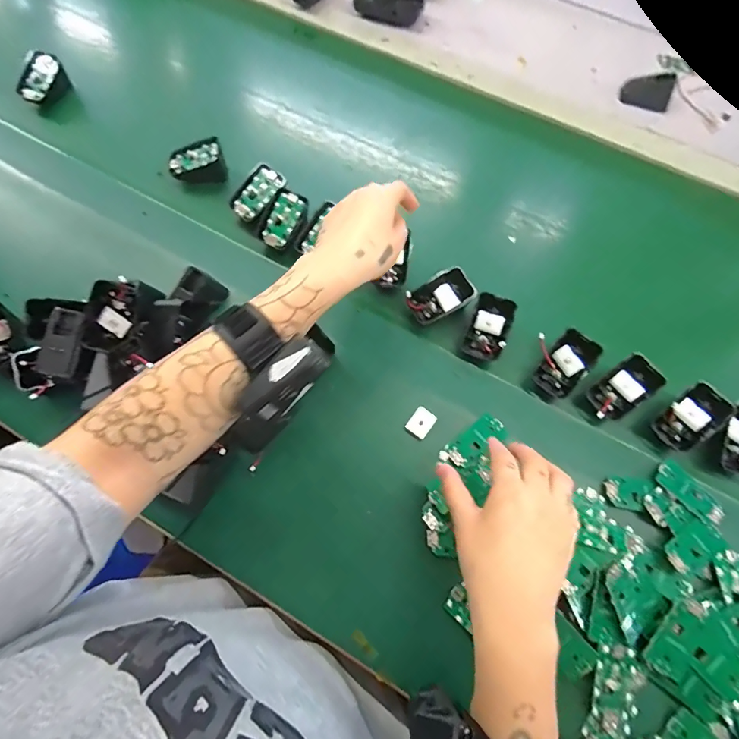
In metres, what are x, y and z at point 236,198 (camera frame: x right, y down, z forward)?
(-0.161, -0.207, 0.526)

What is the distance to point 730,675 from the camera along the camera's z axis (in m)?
0.351

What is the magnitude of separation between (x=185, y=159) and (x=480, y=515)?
53.3 cm

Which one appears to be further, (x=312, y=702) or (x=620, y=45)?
(x=620, y=45)

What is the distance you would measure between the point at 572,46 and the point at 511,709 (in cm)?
86.0

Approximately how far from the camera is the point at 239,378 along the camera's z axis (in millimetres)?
322

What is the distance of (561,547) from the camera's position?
0.303 metres

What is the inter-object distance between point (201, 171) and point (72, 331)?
0.257 meters

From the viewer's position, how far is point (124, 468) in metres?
0.287

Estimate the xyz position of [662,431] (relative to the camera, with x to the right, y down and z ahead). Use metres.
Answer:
(0.297, 0.063, 0.440)

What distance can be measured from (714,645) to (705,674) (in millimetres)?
24

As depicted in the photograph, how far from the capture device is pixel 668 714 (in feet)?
1.174

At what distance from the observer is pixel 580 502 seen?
1.332 ft

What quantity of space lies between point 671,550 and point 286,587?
15.13 inches

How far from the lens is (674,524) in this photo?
15.86 inches

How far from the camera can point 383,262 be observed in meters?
0.368

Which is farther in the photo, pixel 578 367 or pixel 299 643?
pixel 578 367

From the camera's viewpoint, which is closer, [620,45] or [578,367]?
[578,367]

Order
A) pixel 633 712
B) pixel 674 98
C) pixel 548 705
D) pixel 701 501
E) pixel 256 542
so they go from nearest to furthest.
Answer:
pixel 548 705 < pixel 633 712 < pixel 701 501 < pixel 256 542 < pixel 674 98

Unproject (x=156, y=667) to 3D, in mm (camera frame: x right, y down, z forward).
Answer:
(-108, 151, 220)

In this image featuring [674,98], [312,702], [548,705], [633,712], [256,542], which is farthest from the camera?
[674,98]

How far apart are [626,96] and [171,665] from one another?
2.798ft

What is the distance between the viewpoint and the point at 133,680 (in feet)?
0.678
